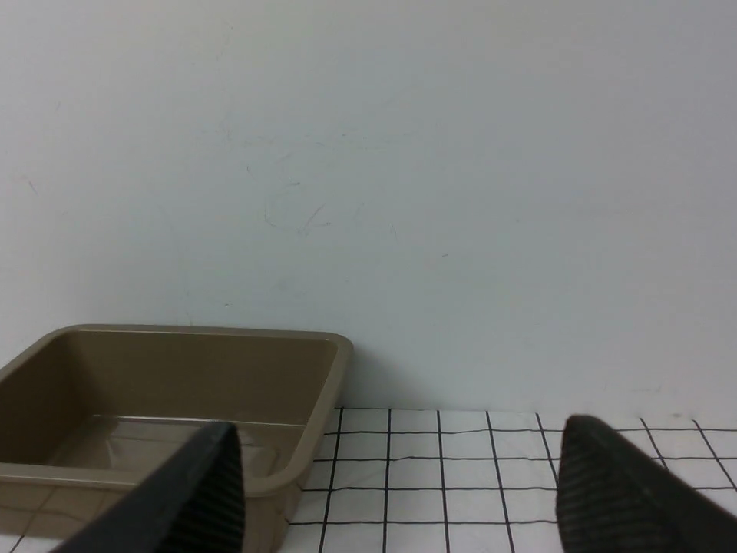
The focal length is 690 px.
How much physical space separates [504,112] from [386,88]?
10.0 cm

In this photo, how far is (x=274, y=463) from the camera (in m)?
0.629

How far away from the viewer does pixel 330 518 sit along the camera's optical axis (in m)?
0.561

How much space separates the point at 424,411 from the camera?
0.699 m

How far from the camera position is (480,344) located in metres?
0.666

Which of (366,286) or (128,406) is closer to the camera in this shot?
(366,286)

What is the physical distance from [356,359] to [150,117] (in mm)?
293

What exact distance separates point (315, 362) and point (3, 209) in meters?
0.332

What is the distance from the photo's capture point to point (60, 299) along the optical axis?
0.708m

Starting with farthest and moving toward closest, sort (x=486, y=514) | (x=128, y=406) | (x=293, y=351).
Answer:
(x=128, y=406) > (x=293, y=351) > (x=486, y=514)

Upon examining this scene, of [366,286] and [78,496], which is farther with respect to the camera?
[366,286]

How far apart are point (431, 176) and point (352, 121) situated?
0.270ft

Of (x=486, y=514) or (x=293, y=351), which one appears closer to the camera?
(x=486, y=514)

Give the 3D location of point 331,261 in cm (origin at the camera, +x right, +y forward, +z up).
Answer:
(-3.5, 65.1, 1.4)

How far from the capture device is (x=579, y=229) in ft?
1.997

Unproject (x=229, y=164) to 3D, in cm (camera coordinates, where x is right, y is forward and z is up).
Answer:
(-12.4, 62.6, 10.0)

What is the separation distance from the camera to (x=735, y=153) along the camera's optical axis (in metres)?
0.568

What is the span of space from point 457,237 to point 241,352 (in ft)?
0.767

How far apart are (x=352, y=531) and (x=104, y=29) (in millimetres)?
460

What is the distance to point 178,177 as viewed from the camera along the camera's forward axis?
638 millimetres

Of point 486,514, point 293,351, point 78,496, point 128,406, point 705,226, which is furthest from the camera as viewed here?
point 128,406

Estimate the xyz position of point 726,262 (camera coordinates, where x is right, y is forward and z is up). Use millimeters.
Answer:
(311, 604, 12)

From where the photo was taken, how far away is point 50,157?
646 mm
